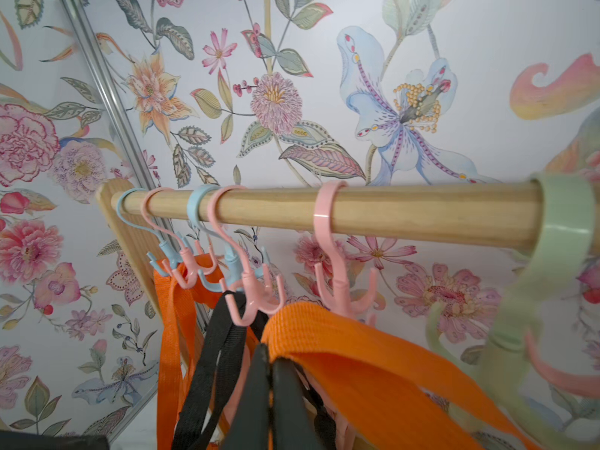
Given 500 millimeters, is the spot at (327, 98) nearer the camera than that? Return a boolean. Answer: true
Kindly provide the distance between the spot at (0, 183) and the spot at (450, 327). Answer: around 890 millimeters
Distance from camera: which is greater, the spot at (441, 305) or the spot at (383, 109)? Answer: the spot at (441, 305)
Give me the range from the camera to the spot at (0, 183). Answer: around 433 millimeters
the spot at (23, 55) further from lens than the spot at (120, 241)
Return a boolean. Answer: true
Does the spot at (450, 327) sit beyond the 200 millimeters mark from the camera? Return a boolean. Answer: true
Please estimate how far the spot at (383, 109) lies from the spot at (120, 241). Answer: around 396 millimeters
